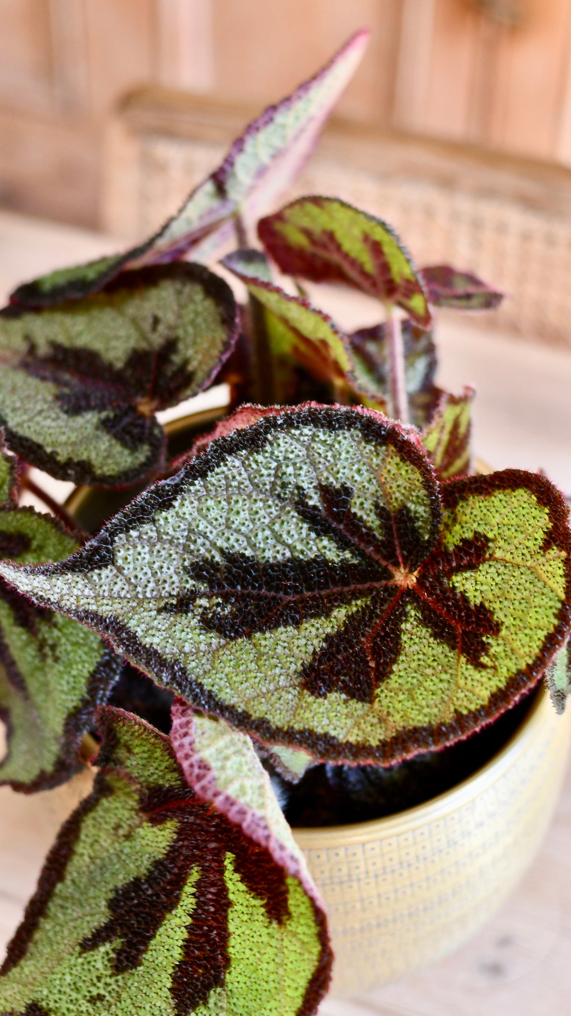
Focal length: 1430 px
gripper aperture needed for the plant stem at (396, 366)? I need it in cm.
Around 0.4 cm
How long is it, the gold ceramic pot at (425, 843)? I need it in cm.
Around 15.6 cm
